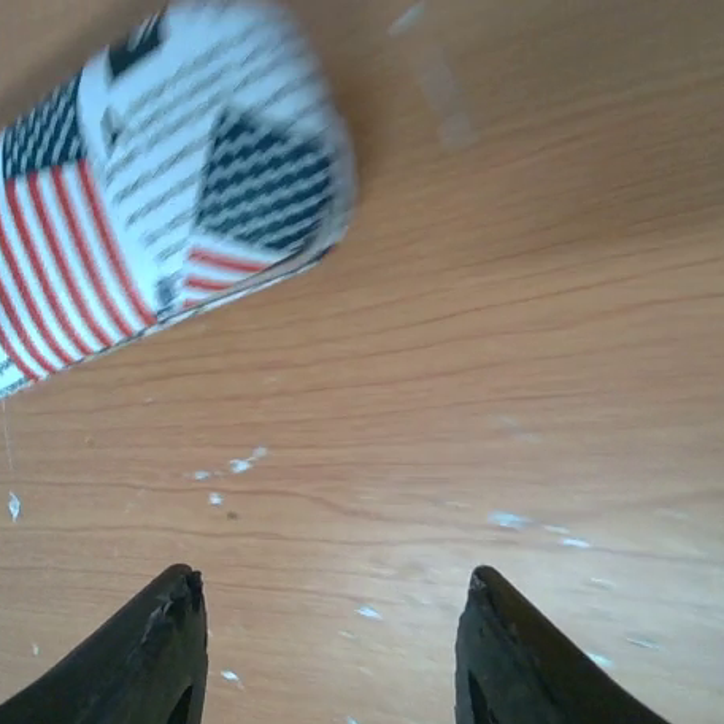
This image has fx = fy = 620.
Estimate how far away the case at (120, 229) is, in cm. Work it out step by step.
Physical span ≈ 6.0 cm
Opposite edges: (58, 85), (163, 327)
Apparent span = √((163 - 58)² + (327 - 85)²) = 264 px
Distance = focal length · physical span / apparent span = 620 · 6.0 / 264 = 14.1 cm
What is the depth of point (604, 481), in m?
0.150
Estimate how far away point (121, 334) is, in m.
0.159
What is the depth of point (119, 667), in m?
0.064
